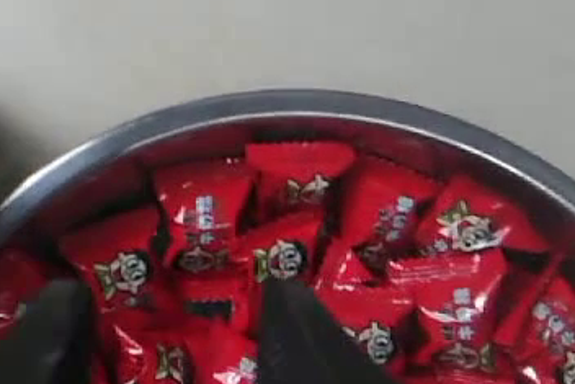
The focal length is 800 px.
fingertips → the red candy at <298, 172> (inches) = 4.0
